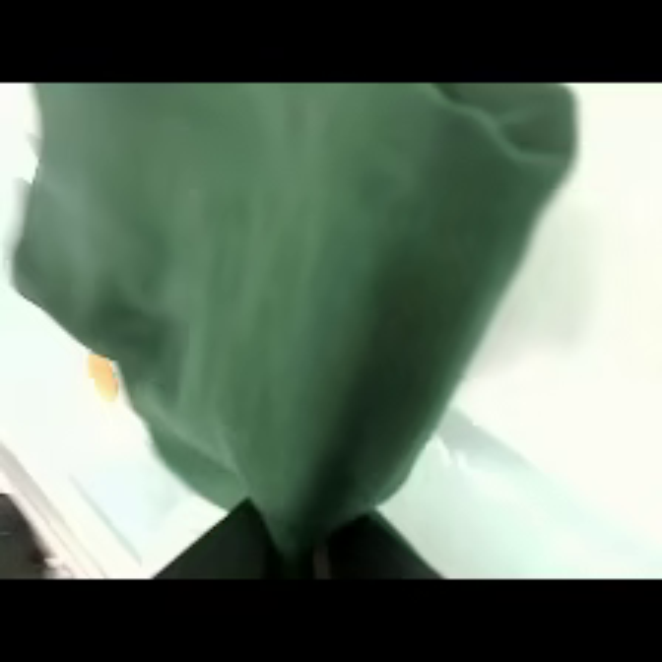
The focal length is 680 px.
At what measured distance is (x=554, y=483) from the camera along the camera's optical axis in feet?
0.757

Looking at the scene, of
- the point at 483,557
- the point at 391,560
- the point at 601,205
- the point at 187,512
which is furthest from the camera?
the point at 187,512

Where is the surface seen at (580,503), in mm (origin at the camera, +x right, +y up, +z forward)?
(98, -45, 226)

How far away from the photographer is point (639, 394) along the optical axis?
0.656 feet

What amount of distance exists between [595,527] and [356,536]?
0.115m

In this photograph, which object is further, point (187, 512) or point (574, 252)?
point (187, 512)

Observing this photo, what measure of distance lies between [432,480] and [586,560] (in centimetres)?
6.3

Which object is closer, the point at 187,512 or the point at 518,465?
the point at 518,465

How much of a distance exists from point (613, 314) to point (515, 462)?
66mm

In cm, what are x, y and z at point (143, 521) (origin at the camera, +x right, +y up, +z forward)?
(-10.6, -11.3, 49.7)

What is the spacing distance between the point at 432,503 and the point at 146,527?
11.07 inches

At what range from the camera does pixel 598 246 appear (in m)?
0.195

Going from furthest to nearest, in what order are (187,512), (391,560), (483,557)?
(187,512) > (483,557) > (391,560)

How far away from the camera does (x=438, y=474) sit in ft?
0.881

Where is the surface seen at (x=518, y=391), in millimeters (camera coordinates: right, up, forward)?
(78, -8, 229)

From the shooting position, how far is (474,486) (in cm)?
25.7

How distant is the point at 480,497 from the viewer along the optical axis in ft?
0.840

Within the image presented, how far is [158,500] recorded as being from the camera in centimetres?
46.8

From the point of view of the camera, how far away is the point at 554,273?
8.14 inches

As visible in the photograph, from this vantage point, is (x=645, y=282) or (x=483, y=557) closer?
(x=645, y=282)

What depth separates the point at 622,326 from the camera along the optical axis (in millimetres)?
197

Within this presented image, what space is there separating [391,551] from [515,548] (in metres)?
0.127

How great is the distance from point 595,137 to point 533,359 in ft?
0.229
